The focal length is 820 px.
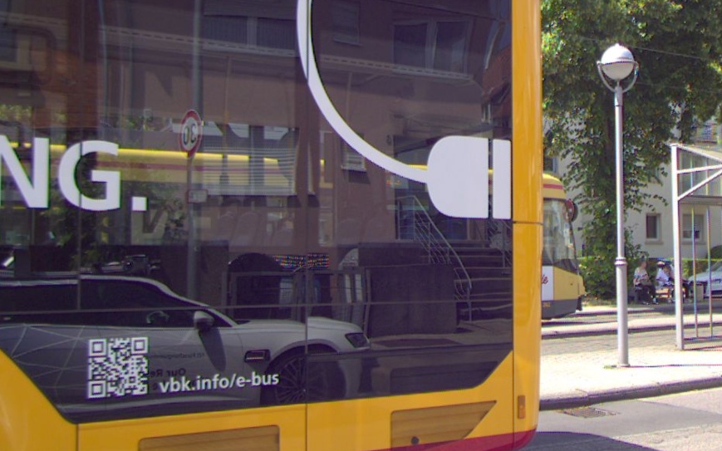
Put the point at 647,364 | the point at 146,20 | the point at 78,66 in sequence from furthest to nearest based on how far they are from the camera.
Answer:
the point at 647,364, the point at 146,20, the point at 78,66

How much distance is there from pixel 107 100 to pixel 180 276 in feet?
7.93

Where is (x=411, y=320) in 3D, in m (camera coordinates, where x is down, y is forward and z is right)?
(0.46, 4.16, 0.26)

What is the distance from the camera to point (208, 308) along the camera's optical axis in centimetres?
376

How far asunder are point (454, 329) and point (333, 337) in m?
0.75

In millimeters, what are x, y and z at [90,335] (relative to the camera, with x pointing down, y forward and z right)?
(443, 3549, -1117)

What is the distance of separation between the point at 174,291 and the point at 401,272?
1.19m

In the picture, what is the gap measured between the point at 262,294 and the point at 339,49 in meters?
1.33

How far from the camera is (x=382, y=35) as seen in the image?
14.2ft

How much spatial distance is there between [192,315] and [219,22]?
1.34 metres

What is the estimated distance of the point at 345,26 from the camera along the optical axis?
4.21 m

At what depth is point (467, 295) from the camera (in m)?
4.38

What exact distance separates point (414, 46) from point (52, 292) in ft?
7.17

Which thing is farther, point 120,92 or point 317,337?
point 120,92

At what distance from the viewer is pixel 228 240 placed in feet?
12.7

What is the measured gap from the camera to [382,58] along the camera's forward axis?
175 inches

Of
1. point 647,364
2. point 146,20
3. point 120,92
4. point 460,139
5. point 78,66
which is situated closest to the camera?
point 78,66

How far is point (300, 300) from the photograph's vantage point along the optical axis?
12.7ft

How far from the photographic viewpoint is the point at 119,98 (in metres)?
5.72

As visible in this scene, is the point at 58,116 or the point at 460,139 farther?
the point at 460,139

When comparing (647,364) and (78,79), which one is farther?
(647,364)

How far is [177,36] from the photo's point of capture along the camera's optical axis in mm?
4053

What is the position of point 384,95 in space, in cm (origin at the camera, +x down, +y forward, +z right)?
(-87, 568, 17)
